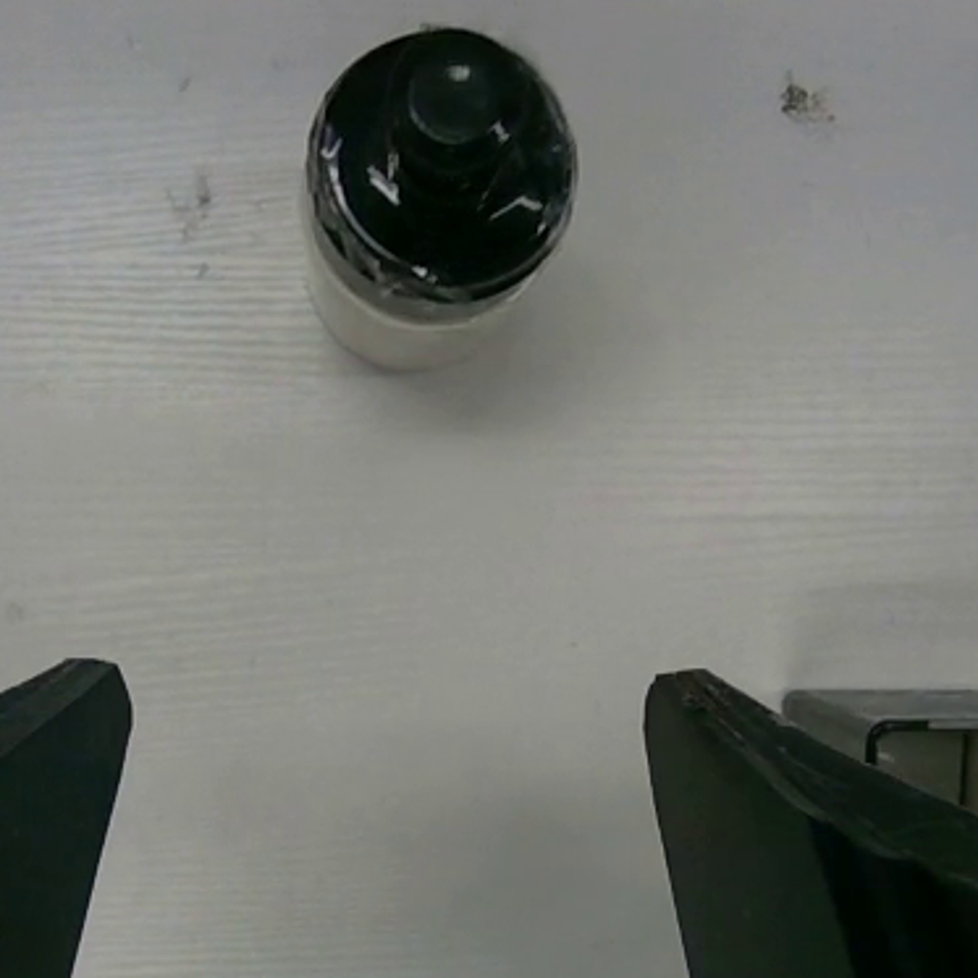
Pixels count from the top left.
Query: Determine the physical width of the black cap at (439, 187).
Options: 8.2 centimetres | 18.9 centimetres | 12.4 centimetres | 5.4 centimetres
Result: 5.4 centimetres
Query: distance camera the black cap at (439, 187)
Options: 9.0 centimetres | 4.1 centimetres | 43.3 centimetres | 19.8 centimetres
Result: 19.8 centimetres
